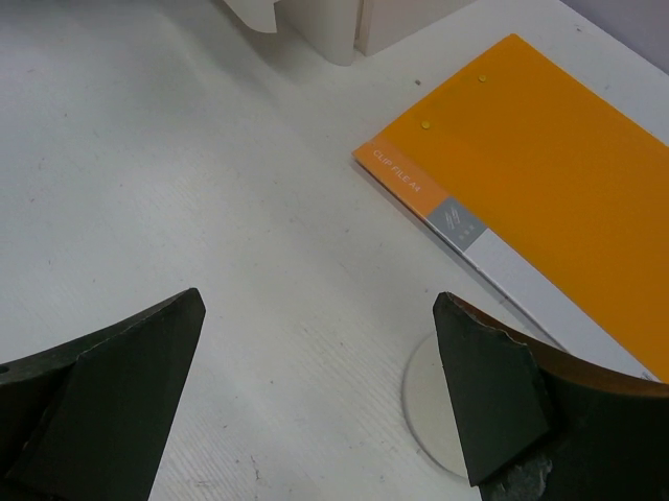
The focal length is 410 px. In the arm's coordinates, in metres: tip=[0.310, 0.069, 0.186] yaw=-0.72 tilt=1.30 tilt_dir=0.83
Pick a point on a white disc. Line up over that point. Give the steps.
White disc: at (425, 399)
Spot straight below the gripper: (308, 368)
Error right in the image ≈ 0.085 m
Error up in the image ≈ -0.021 m
Image right, in the arm's axes = (cos(yaw), sin(yaw)) = (cos(-0.72), sin(-0.72)) = (0.752, -0.659)
Image up, in the arm's axes = (-sin(yaw), cos(yaw)) = (0.659, 0.752)
Move = error right × image right + error up × image up = 0.085 × (0.752, -0.659) + (-0.021) × (0.659, 0.752) = (0.050, -0.072) m
New position = tip + move = (0.310, 0.069) + (0.050, -0.072) = (0.360, -0.003) m
Distance to move = √(0.050² + (-0.072)²) = 0.088 m
Lined up to begin with (within 0.02 m)? 0.088 ≥ 0.02, so no
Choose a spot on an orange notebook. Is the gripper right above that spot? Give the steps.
Orange notebook: at (533, 176)
Spot straight below the gripper: (308, 368)
Error right in the image ≈ 0.196 m
Error up in the image ≈ 0.168 m
Image right, in the arm's axes = (cos(yaw), sin(yaw)) = (cos(-0.72), sin(-0.72)) = (0.752, -0.659)
Image up, in the arm's axes = (-sin(yaw), cos(yaw)) = (0.659, 0.752)
Move = error right × image right + error up × image up = 0.196 × (0.752, -0.659) + 0.168 × (0.659, 0.752) = (0.258, -0.003) m
New position = tip + move = (0.310, 0.069) + (0.258, -0.003) = (0.568, 0.066) m
Distance to move = √(0.258² + (-0.003)²) = 0.258 m
Lined up (within 0.02 m)? 0.258 ≥ 0.02, so no
